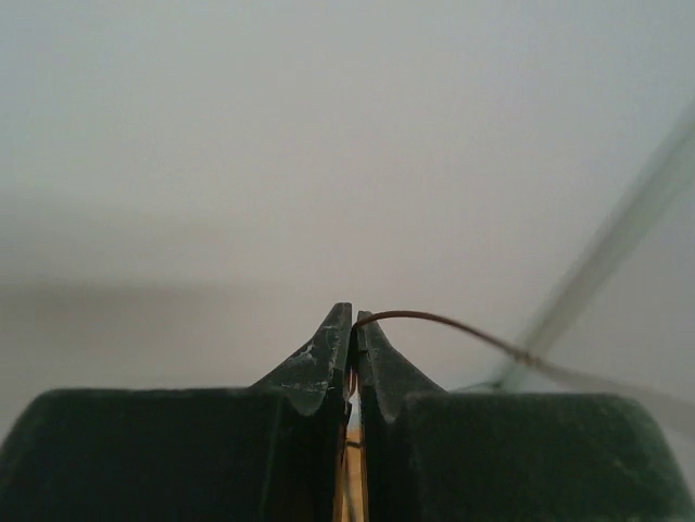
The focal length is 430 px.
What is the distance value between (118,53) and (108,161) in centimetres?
5.0

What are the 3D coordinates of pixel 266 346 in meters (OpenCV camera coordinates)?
(-0.072, 0.066, 0.347)

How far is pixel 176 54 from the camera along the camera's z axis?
19.3 centimetres

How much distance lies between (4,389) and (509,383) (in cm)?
65.0

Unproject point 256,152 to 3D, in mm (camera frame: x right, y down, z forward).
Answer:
(-56, -64, 242)

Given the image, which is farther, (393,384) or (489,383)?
(489,383)

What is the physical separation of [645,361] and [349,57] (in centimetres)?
56.4

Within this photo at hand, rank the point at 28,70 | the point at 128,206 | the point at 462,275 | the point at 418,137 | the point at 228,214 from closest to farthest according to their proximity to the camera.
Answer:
the point at 28,70 < the point at 128,206 < the point at 228,214 < the point at 418,137 < the point at 462,275

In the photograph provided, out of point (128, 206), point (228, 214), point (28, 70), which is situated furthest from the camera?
point (228, 214)

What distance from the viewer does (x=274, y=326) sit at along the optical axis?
33.8cm

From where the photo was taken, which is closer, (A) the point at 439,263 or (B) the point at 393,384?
(B) the point at 393,384

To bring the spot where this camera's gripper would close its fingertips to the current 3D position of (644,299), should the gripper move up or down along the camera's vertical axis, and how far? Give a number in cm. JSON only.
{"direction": "down", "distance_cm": 2.8}

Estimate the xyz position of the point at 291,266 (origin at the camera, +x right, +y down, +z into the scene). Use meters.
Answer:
(-0.046, 0.002, 0.310)

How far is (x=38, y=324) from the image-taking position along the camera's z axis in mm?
234

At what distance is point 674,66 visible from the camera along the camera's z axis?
0.428 m

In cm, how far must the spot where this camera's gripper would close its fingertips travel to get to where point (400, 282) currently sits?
24.8

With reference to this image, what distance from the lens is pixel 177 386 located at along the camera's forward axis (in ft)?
1.048

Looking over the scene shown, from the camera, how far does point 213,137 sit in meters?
0.224

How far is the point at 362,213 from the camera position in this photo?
31.6 centimetres

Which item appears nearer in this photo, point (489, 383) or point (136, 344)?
point (136, 344)

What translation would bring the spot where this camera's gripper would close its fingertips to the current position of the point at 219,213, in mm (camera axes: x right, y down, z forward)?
(-79, -49, 104)

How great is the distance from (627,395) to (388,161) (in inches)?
20.13

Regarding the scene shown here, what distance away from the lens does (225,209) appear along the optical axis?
0.832ft

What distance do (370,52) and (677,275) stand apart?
1.714 ft

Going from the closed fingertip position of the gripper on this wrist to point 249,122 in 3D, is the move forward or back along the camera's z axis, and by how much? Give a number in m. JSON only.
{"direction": "forward", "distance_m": 0.080}

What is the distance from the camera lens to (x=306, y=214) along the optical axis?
11.39 inches

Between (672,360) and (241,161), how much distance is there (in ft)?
1.927
